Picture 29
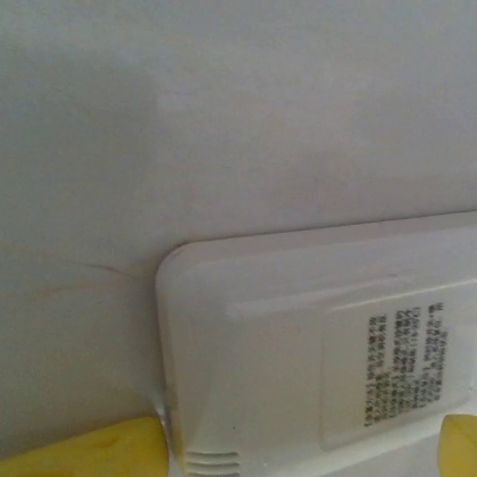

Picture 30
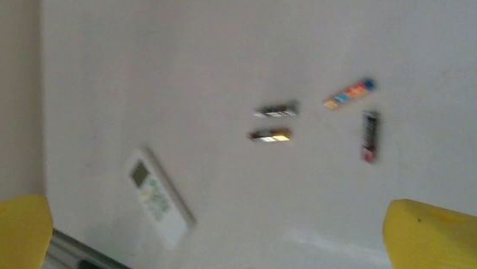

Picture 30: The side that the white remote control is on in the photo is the left.
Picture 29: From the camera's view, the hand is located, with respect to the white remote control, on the left.
